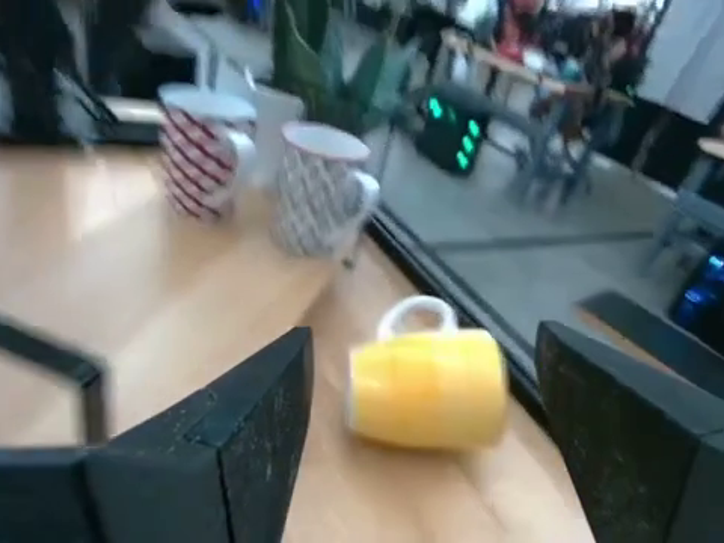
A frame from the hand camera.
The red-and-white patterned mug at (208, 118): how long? It's 0.120 metres long.
